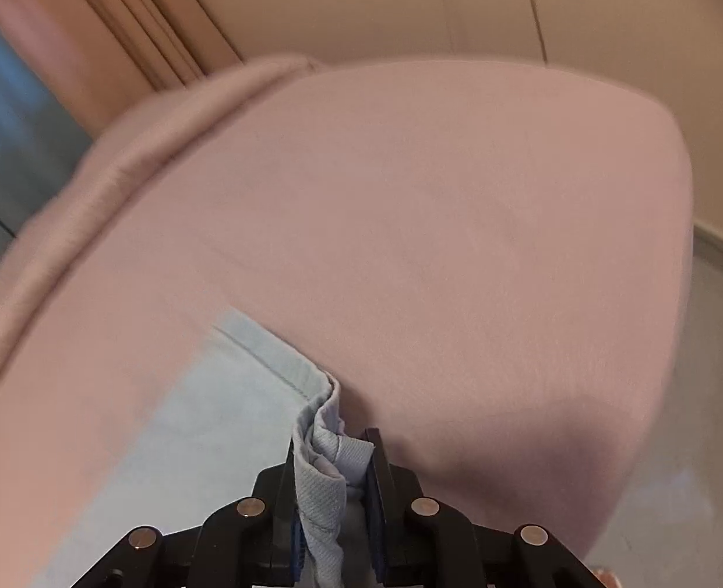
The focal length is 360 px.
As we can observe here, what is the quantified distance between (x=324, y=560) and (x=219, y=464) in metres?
0.078

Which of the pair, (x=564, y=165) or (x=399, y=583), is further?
(x=564, y=165)

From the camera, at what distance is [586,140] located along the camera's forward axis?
0.196 m

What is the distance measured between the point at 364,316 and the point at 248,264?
0.101m

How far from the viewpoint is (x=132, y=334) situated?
239mm

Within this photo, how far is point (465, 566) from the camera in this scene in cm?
5.4

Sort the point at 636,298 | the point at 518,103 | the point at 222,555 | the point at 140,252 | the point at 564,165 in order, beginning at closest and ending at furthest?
the point at 222,555 < the point at 636,298 < the point at 564,165 < the point at 518,103 < the point at 140,252

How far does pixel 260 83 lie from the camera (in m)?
0.574

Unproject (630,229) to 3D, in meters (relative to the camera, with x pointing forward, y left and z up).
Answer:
(0.143, -0.135, 0.037)

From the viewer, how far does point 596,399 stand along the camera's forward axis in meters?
0.105

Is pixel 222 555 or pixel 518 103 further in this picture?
pixel 518 103

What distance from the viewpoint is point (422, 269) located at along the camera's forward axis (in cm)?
17.1

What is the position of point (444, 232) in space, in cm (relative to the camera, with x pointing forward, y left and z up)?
(18.2, -4.3, 3.2)

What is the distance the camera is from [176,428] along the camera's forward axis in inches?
6.38

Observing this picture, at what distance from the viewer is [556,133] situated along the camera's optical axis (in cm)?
20.9

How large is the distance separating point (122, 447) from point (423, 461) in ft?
0.583

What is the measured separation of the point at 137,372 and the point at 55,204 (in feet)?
3.095

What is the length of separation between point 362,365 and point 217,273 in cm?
14.1

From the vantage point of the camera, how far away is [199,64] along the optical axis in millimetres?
1145

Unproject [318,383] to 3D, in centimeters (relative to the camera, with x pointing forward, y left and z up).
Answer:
(14.1, 1.7, -3.6)

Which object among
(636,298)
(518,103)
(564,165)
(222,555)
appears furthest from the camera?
(518,103)

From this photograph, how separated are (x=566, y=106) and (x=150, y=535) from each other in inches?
13.53

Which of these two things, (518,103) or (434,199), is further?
(518,103)
